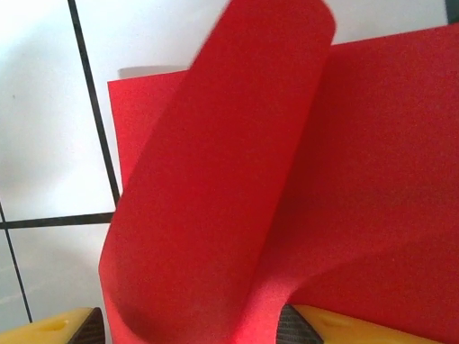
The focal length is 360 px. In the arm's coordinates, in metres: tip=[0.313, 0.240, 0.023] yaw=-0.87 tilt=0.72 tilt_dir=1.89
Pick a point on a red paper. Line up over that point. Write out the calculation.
Red paper: at (369, 240)
Going straight down, the gripper lands at: (225, 301)
Offset right in the picture ≈ 0.036 m
Offset up in the picture ≈ 0.027 m
Picture right, in the arm's axes = (cos(yaw), sin(yaw)) = (cos(-0.87), sin(-0.87)) = (0.645, -0.764)
Picture up, in the arm's axes = (-sin(yaw), cos(yaw)) = (0.764, 0.645)
Move = offset right × picture right + offset up × picture up = 0.036 × (0.645, -0.764) + 0.027 × (0.764, 0.645) = (0.044, -0.010) m
Goal = tip + move = (0.313, 0.240) + (0.044, -0.010) = (0.357, 0.230) m
Distance to move = √(0.044² + (-0.010)²) = 0.045 m
Lined up to begin with (within 0.02 m)? 0.045 ≥ 0.02, so no
